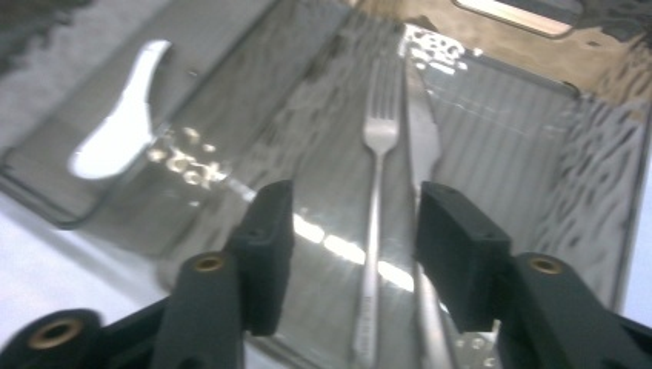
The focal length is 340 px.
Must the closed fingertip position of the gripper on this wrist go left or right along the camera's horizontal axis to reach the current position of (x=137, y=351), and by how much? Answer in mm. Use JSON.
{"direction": "left", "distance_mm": 43}

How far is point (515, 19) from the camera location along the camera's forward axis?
9.25 inches

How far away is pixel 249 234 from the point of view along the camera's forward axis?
0.074 m

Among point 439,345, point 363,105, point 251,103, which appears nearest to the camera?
point 439,345

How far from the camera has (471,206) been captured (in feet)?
0.271

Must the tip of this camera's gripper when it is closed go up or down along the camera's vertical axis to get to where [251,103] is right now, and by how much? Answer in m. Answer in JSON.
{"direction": "up", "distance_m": 0.057}

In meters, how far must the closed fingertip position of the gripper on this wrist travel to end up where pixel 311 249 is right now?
0.098

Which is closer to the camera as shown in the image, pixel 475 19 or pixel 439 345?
pixel 439 345

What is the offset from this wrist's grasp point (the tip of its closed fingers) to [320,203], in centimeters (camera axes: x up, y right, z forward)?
(-0.6, -1.2, 10.2)

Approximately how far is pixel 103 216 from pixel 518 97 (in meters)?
0.273

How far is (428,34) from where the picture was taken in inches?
10.76

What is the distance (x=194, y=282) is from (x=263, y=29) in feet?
0.528

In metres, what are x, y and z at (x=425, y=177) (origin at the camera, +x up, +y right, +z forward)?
(0.005, 0.064, 0.215)

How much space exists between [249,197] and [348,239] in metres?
0.069

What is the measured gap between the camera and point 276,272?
0.242 ft

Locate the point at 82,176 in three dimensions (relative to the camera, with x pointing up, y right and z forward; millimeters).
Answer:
(5, -145, 197)

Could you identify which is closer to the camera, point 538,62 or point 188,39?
point 538,62

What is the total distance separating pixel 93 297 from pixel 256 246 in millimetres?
180

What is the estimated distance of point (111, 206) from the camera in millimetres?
141

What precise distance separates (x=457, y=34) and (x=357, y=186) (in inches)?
6.05

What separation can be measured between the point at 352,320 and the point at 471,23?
0.230 m

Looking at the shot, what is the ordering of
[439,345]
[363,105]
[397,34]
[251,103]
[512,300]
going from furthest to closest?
[397,34] > [363,105] > [251,103] > [439,345] > [512,300]

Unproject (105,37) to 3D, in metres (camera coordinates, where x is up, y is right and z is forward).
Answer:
(0.115, -0.172, 0.259)

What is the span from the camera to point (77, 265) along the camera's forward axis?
201 mm

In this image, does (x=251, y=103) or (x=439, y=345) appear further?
(x=251, y=103)

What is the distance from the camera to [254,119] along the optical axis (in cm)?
22.2

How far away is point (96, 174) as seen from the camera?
199mm
